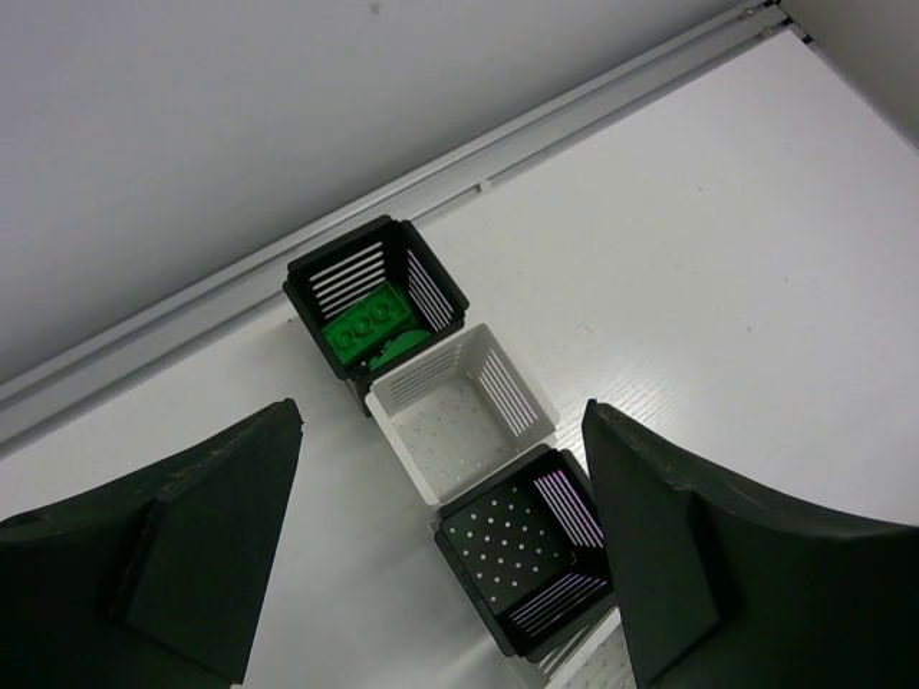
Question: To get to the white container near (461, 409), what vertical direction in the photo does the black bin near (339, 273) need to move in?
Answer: Down

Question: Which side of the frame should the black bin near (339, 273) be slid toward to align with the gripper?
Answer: Right

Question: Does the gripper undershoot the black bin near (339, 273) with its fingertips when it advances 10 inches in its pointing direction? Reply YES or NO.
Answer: NO

